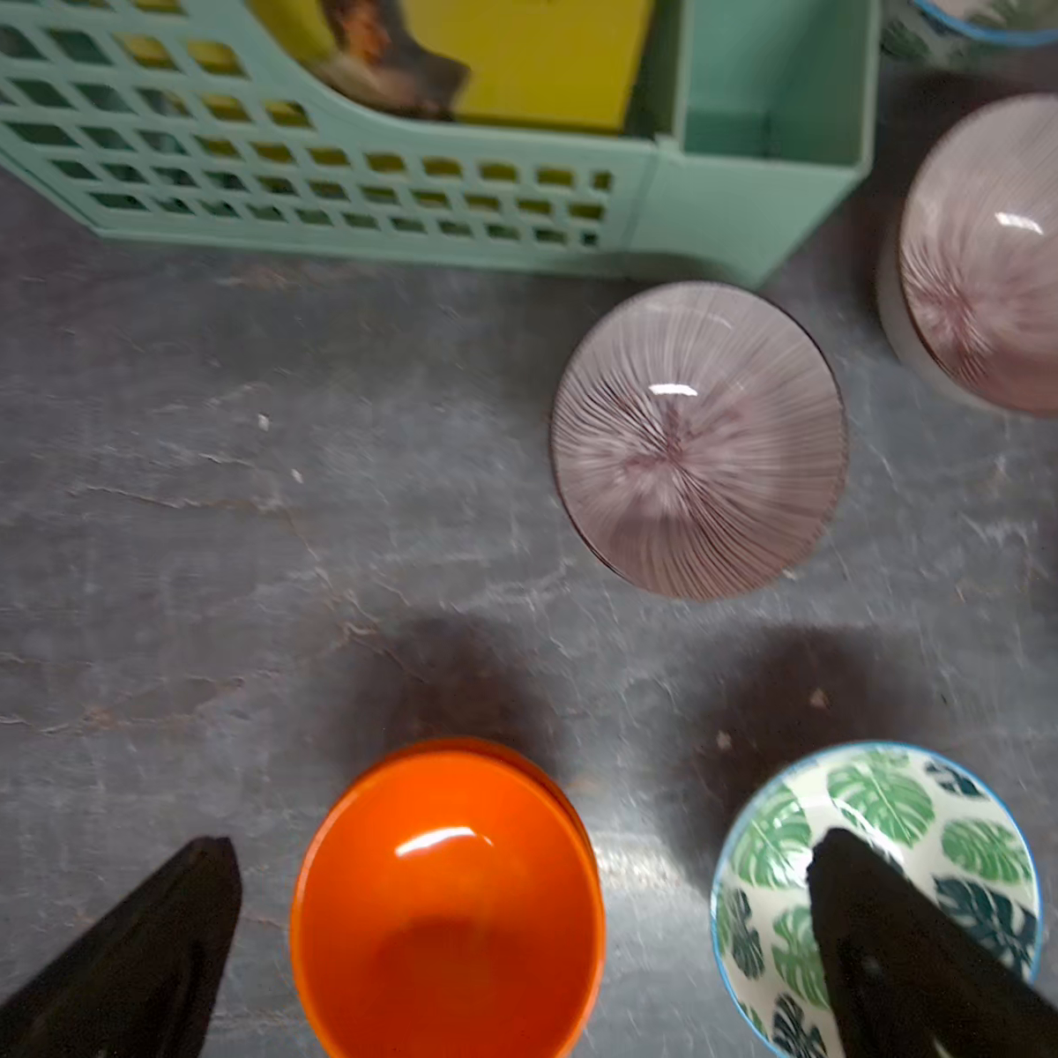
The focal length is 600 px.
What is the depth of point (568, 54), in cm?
18.2
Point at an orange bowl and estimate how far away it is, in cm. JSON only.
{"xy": [447, 905], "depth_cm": 25.2}
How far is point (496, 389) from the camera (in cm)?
28.4
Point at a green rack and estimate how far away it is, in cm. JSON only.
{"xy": [147, 108], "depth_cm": 19.8}
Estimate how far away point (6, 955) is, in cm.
27.7
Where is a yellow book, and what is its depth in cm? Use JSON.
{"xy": [470, 60], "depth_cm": 18.9}
